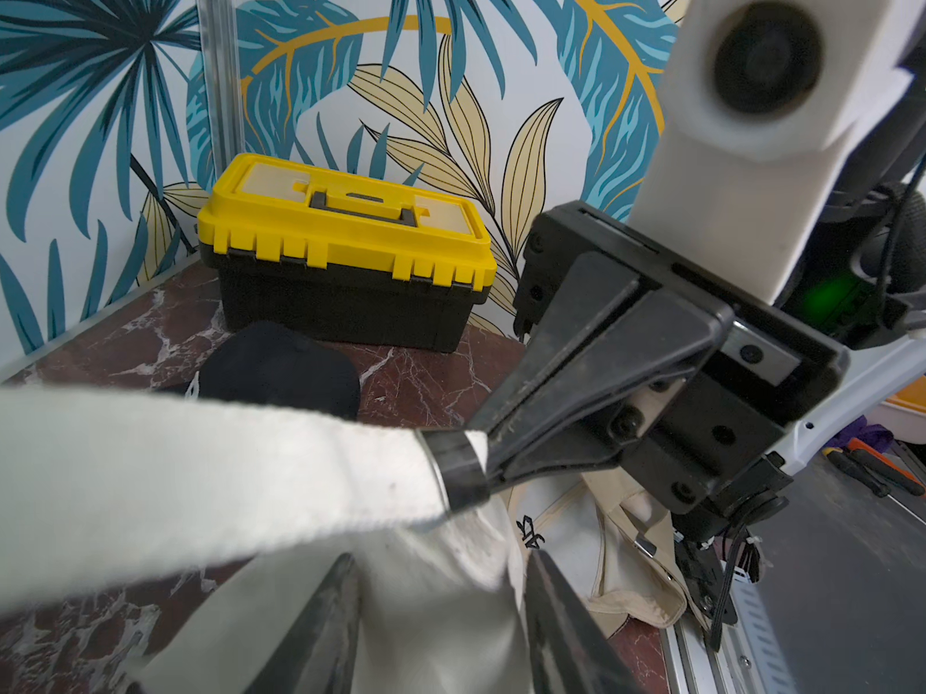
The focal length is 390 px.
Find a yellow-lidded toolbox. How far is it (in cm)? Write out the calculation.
Position in the image: (355, 258)
Edge pixels: (199, 237), (495, 268)
Apparent size = √((495 - 199)² + (268 - 237)²) = 298 px
Physical size ≈ 34.8 cm
Depth = focal length × physical size / apparent size = 390 × 34.8 / 298 = 45.5 cm
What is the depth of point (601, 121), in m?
0.536
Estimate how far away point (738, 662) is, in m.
0.377
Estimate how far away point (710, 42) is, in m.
0.080
